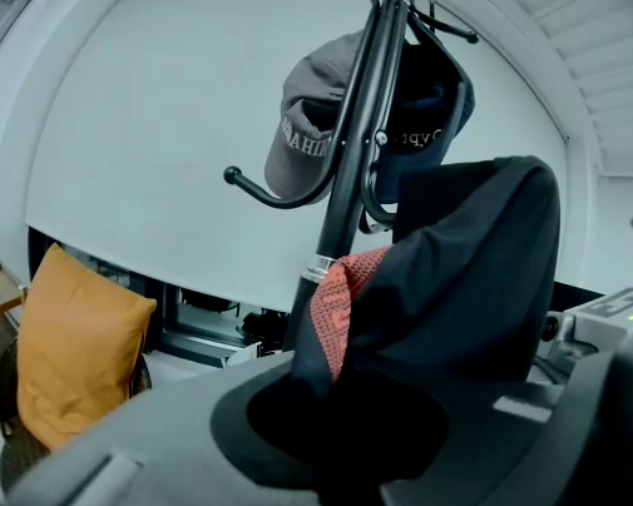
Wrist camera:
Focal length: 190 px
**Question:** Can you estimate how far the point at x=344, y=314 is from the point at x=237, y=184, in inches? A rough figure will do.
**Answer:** roughly 7 in

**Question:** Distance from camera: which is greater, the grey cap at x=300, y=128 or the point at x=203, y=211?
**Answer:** The point at x=203, y=211 is further.

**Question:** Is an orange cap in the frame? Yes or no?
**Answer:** No

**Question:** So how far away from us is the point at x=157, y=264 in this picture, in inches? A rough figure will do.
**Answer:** About 19 in from the camera.

